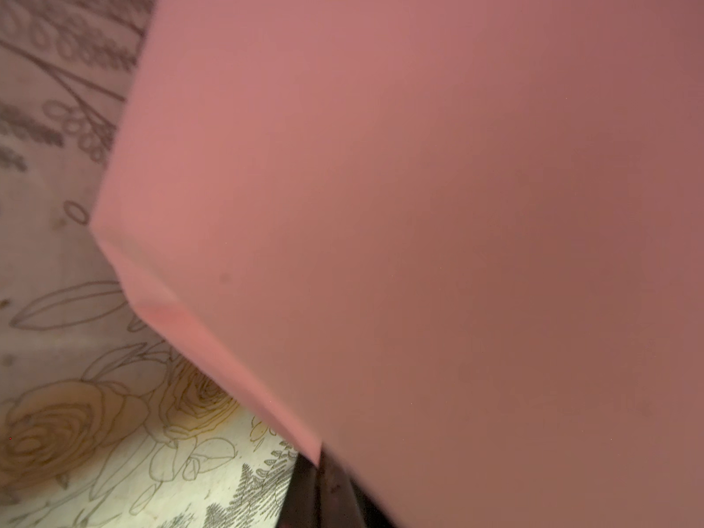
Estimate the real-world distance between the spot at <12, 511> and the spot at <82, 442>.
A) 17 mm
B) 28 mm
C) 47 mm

A)

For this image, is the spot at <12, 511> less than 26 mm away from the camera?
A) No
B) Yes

A)

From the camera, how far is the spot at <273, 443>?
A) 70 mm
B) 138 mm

B)

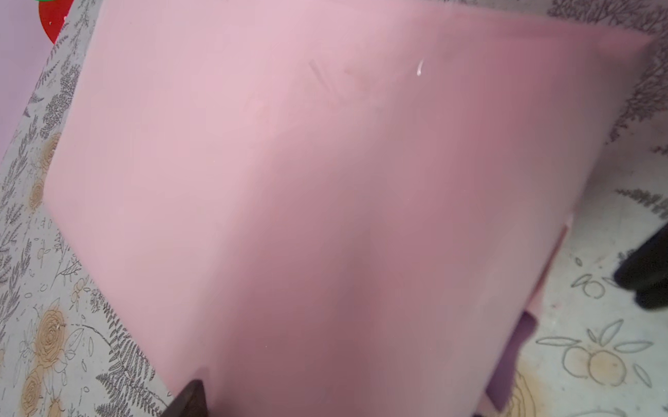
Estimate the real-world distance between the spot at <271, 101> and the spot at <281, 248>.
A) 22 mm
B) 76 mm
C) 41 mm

C)

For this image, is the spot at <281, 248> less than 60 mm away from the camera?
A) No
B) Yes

A)

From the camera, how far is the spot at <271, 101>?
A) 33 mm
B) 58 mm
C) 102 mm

C)

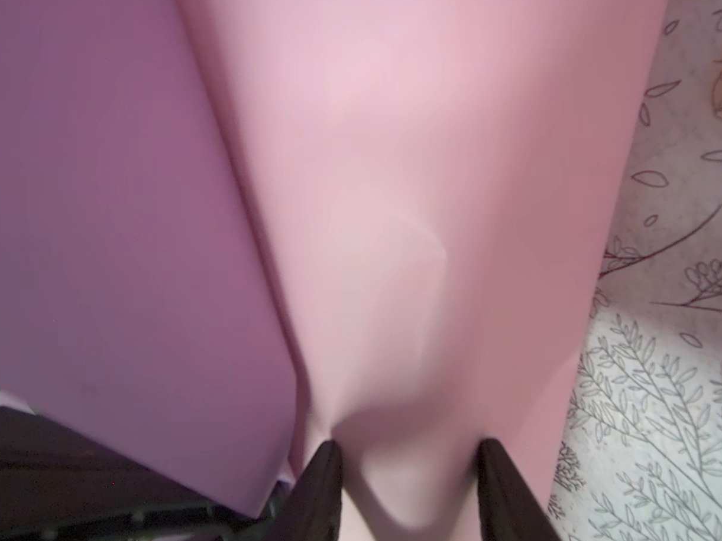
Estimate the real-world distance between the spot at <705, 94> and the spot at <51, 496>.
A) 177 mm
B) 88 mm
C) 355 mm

A)

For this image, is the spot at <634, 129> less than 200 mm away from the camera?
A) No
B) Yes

B)

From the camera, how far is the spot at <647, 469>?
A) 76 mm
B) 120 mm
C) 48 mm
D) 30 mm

B)

